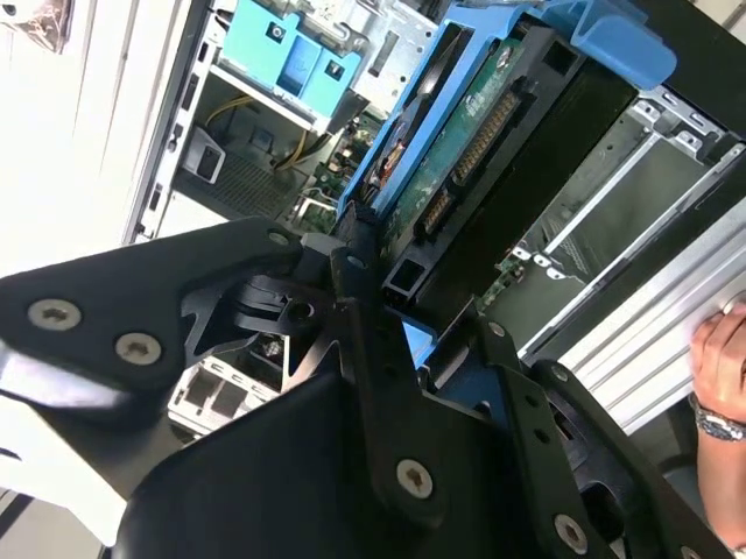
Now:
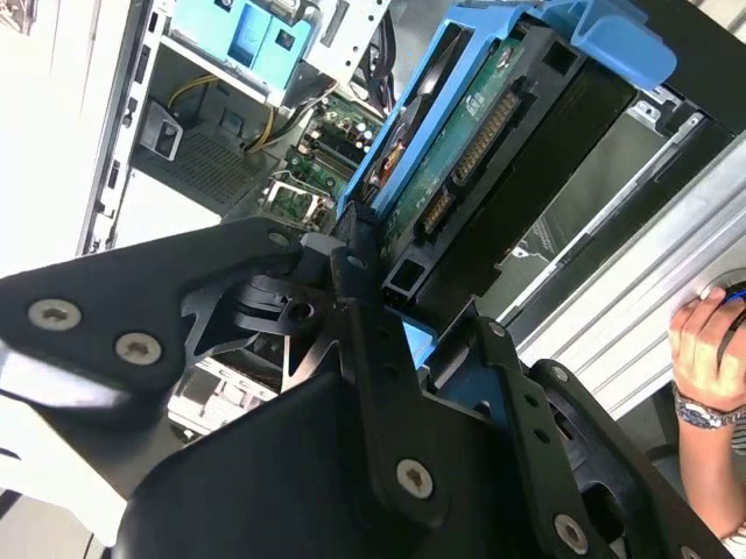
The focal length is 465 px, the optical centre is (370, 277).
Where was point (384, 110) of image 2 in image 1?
hidden
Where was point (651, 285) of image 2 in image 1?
[673, 300]
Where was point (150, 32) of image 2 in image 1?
[200, 61]
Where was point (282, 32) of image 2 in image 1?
[332, 62]
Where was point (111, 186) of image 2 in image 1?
[152, 209]
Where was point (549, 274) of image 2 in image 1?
[586, 296]
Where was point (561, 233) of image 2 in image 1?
[592, 254]
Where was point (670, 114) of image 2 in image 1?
[713, 144]
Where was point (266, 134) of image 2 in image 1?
[298, 152]
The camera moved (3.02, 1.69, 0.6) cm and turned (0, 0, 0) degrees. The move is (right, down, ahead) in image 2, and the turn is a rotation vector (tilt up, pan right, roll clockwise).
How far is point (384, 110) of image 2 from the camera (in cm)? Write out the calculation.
In image 1: hidden, so can't triangulate
Estimated depth ≈ 39.6 cm
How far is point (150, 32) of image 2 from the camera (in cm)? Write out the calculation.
In image 1: (200, 61)
Lens distortion: small
With the camera's turn undone = (200, 61) rotated by (0, 0, 0) degrees = (200, 61)
Shift in x = 200 - 150 = 50 px
Pixels from centre = 200 - 370 = -170 px
Depth = (focal length * move right - pixels from centre * move ahead) / shift = (465 * 3.02 - (-170) * 0.6) / 50 = (1404.3 - (-102)) / 50 = 1506.3 / 50 = 30.1 cm
